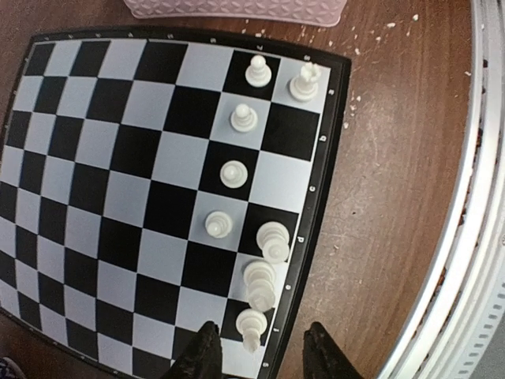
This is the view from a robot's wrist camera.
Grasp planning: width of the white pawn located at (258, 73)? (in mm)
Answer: Just about 15 millimeters.
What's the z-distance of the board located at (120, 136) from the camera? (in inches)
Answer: Approximately 6.1 inches.
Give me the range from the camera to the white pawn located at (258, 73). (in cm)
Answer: The white pawn located at (258, 73) sits about 14.7 centimeters away.
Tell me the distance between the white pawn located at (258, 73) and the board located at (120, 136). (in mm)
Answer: My estimate is 98 millimeters.
